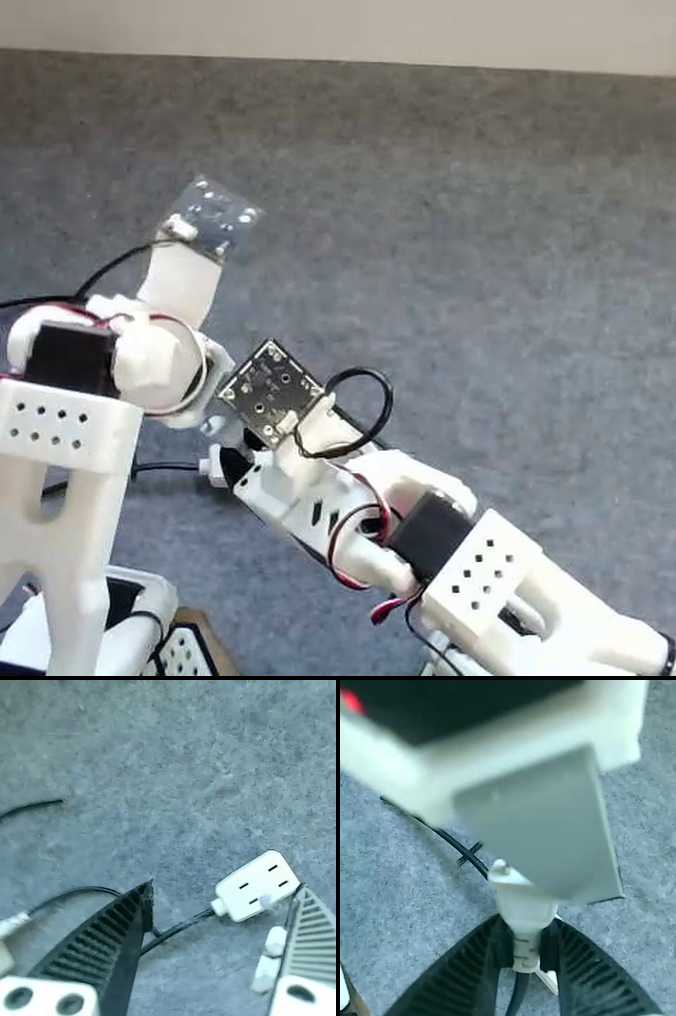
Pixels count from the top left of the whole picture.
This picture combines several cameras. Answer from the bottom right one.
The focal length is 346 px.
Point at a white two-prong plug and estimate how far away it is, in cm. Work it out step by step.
Pixel: (522, 907)
Opposite edges: (503, 919), (558, 904)
Size in pixels = sqrt((558 - 503)^2 + (919 - 904)^2) = 57 px
Actual size ≈ 1.9 cm
Distance from the camera = focal length * actual size / size in pixels = 346 * 1.9 / 57 = 11.5 cm
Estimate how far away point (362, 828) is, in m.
0.236
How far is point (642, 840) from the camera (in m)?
0.239
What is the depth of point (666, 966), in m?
0.206
